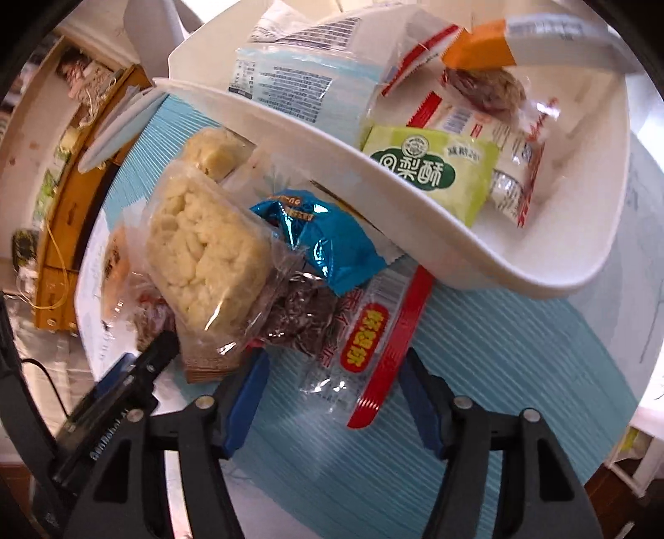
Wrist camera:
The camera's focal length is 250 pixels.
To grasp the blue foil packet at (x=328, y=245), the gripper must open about 2.6cm.
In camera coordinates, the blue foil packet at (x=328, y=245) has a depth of 10.9cm.
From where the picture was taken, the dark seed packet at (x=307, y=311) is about 12.1cm away.
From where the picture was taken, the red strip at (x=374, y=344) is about 11.2cm away.
